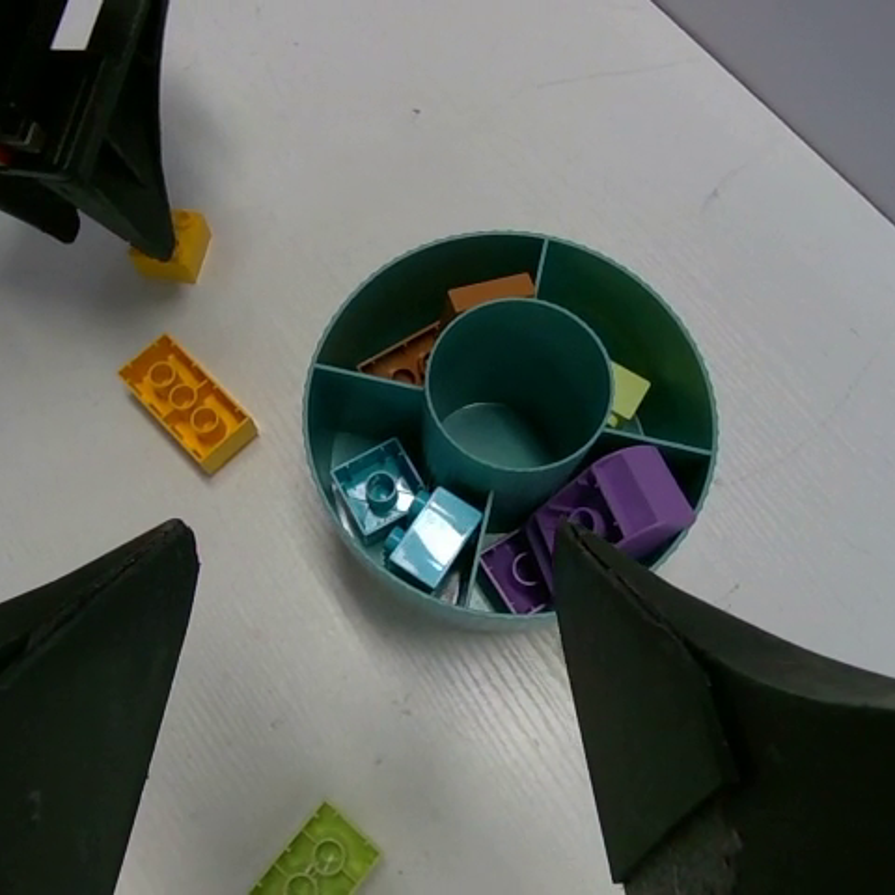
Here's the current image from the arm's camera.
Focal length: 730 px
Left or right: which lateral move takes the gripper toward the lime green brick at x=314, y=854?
left
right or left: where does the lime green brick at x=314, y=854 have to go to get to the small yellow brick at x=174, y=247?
left
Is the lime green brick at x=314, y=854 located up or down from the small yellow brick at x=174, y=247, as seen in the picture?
down
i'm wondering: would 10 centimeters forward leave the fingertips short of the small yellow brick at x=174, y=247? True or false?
true
